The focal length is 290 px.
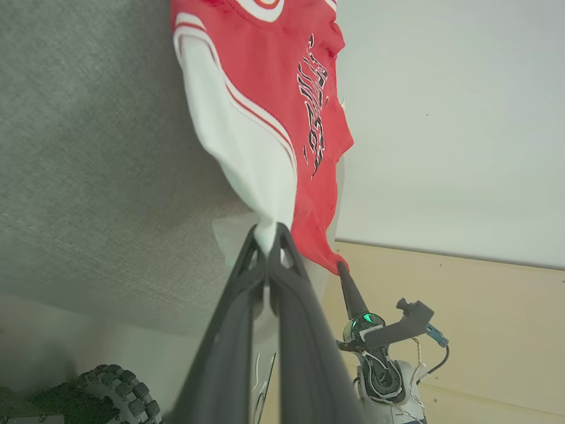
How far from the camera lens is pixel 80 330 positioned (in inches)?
6.11

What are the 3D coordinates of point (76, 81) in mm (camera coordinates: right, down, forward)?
(-100, -64, 133)

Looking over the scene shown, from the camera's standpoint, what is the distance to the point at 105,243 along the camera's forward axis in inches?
6.38

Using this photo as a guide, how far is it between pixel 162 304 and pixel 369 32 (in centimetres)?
70.2

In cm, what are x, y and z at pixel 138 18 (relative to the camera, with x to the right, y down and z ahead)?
(-8.1, -10.9, 15.7)

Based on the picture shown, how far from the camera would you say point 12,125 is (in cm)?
11.1

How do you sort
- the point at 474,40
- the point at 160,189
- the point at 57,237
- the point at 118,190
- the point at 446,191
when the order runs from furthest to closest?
the point at 446,191 → the point at 474,40 → the point at 160,189 → the point at 118,190 → the point at 57,237

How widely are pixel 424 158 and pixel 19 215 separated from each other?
1.014 metres

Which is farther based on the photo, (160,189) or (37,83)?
(160,189)

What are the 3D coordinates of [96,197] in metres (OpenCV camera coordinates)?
(-0.104, -0.008, 0.153)

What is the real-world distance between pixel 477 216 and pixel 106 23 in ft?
4.203

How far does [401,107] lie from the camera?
0.804 metres

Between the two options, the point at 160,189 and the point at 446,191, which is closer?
the point at 160,189

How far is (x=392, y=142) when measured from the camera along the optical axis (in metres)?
0.912

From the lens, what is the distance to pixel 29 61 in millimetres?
113

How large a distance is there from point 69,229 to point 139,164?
0.055 m

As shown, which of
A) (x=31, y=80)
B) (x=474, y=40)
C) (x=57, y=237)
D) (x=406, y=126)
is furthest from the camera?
(x=406, y=126)

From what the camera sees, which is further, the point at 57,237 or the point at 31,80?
the point at 57,237

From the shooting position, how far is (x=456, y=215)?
3.746 feet

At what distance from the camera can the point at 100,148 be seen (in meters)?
0.149

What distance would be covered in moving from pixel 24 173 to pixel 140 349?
148 mm

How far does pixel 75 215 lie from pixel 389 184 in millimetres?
1065

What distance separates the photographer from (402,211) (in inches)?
47.00
